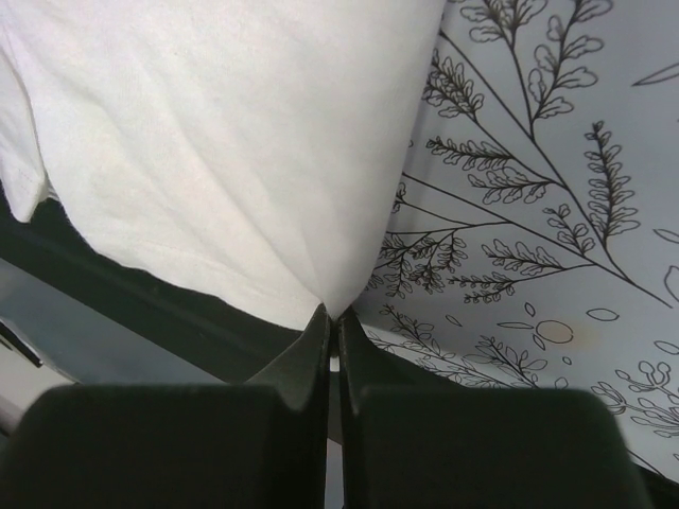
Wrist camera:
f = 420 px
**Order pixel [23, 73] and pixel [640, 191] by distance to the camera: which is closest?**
pixel [640, 191]

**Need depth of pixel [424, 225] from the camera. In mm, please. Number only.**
106

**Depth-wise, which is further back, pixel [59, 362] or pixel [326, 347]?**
pixel [59, 362]

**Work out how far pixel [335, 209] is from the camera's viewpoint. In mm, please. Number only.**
111

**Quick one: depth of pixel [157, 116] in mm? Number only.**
118

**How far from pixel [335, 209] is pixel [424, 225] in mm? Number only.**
24

